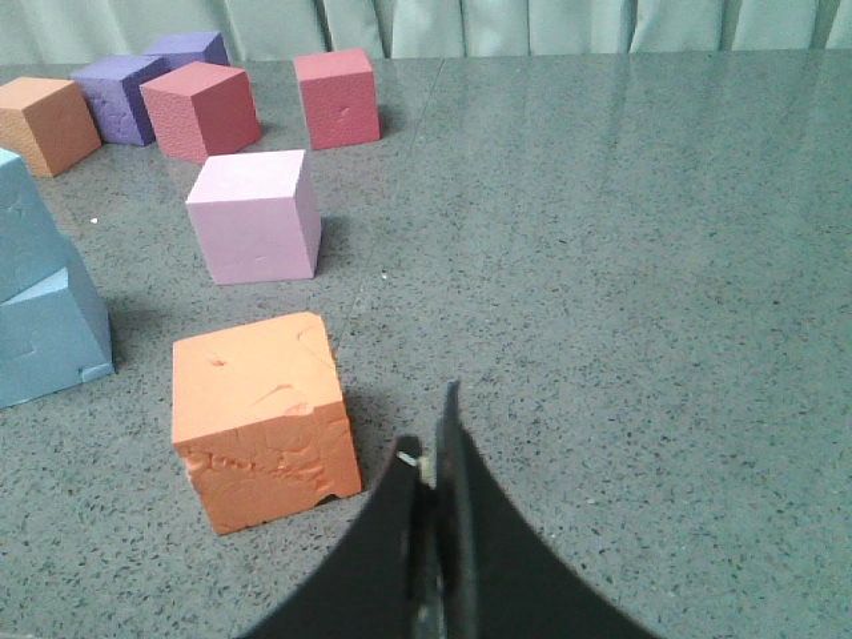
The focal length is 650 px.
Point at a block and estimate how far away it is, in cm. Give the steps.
Pixel: (261, 435)
Opposite edges: (235, 327), (281, 515)
Size in the image = √((281 - 235)² + (515 - 327)²) = 194 px
Actual size ≈ 8.1 cm
Distance from the camera = focal length × actual size / size in the image = 650 × 8.1 / 194 = 27.1 cm
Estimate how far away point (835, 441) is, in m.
0.290
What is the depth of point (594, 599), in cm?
6.7
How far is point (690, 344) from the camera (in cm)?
34.3
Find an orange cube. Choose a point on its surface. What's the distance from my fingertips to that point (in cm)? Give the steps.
Where the fingertips would meet: pixel (438, 484), depth ≈ 11.7 cm
Orange cube: pixel (45, 119), depth ≈ 53.5 cm
Forward = object depth - fingertip depth = 53.5 - 11.7 = 41.8 cm
Right of the fingertips ≈ -30.7 cm
Down from the fingertips ≈ -18.2 cm
Distance = √(forward² + right² + down²) = √(41.8² + (-30.7)² + (-18.2)²) = 55.0 cm
